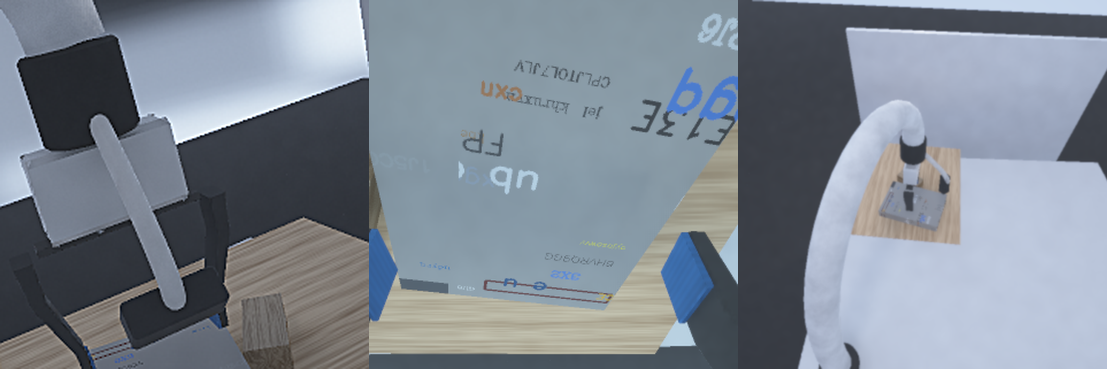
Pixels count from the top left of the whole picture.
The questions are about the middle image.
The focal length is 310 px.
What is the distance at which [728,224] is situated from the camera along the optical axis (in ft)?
0.63

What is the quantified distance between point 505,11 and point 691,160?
0.281 ft

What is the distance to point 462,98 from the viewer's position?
10.7 centimetres

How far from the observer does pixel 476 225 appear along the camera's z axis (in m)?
0.14

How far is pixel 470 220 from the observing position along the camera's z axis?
142 millimetres

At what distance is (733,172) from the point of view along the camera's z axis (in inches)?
6.63

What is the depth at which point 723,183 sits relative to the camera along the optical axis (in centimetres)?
17.2

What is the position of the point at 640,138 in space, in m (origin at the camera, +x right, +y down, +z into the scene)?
(0.032, -0.016, 0.120)

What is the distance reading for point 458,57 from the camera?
0.10 m

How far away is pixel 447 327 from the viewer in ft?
0.88

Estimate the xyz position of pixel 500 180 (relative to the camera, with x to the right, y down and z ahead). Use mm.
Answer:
(-23, -1, 129)
